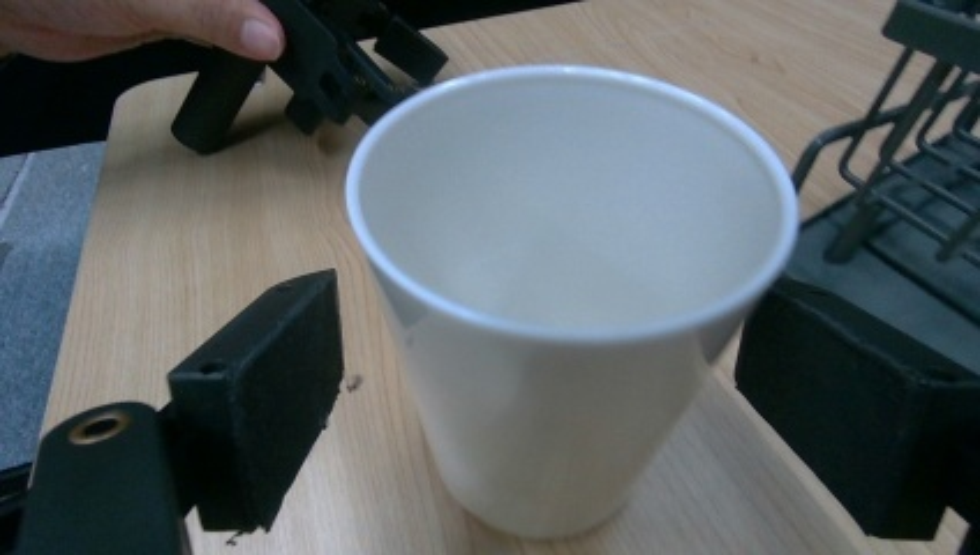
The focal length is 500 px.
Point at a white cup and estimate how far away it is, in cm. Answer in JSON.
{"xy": [572, 287], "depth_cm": 13.8}
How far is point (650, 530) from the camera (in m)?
0.139
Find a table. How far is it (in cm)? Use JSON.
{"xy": [197, 267], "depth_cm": 21.4}
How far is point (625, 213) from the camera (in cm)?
12.2
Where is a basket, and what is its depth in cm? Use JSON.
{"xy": [914, 174], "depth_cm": 17.0}
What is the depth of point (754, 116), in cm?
28.6
